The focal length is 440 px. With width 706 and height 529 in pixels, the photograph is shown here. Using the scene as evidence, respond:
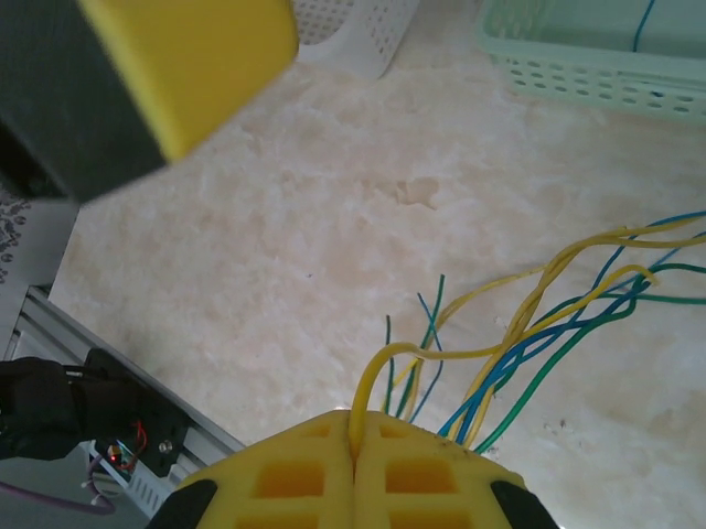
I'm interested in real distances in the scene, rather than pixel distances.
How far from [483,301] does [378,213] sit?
12.1cm

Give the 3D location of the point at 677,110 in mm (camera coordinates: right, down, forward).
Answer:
(205, -100, 271)

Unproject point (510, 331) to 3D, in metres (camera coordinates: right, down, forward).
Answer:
(0.113, 0.045, 0.313)

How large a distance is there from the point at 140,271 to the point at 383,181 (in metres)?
0.34

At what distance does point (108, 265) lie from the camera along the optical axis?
1.891ft

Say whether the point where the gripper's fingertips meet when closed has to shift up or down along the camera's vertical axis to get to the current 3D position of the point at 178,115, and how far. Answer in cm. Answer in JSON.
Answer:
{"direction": "up", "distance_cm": 6.6}

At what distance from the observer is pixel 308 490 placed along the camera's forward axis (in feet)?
0.23

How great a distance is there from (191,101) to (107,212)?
0.60 m

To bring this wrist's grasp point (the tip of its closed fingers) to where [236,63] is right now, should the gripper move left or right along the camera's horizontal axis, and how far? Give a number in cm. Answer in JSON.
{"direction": "left", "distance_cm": 2.4}

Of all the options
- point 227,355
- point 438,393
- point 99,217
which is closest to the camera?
point 438,393

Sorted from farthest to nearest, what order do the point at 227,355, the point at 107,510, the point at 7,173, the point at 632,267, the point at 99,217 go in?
1. the point at 99,217
2. the point at 107,510
3. the point at 227,355
4. the point at 632,267
5. the point at 7,173

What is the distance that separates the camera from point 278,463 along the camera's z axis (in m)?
0.07

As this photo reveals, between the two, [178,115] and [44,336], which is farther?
[44,336]

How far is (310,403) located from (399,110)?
0.909ft

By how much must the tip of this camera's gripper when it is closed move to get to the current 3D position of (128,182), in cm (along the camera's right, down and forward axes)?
(-5.1, -5.5, 0.4)

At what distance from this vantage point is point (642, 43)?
0.30 m

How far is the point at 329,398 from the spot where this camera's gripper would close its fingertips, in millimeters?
297

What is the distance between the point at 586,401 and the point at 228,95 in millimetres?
294

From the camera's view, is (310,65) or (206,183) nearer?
(310,65)

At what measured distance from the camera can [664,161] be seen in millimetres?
286

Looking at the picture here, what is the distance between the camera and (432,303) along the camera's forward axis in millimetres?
349

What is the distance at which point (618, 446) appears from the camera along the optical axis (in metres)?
0.27

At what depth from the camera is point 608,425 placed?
0.28 metres

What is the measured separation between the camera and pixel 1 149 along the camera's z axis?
0.340ft

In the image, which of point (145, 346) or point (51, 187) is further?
point (145, 346)

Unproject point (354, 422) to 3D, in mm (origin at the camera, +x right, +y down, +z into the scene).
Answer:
(0, 29, 82)

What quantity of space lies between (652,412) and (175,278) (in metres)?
0.47
